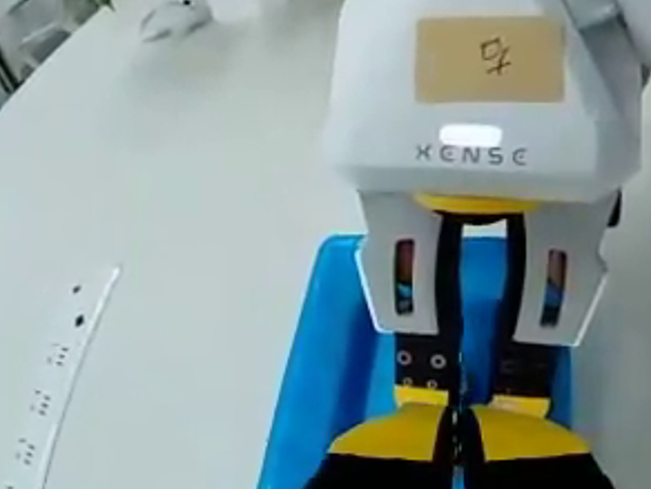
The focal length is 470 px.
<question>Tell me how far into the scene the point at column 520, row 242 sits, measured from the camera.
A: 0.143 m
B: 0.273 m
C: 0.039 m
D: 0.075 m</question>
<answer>A: 0.143 m</answer>
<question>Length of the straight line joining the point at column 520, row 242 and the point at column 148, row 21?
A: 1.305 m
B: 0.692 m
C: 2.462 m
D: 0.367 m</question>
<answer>B: 0.692 m</answer>
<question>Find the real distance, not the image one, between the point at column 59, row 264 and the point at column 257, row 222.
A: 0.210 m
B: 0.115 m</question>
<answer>A: 0.210 m</answer>
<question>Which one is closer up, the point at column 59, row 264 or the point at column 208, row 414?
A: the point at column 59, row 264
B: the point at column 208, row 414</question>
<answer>B: the point at column 208, row 414</answer>
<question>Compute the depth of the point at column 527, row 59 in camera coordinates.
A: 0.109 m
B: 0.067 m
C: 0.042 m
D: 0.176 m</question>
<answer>B: 0.067 m</answer>
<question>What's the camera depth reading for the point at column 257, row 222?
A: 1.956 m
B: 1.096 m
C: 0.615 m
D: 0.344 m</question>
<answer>D: 0.344 m</answer>
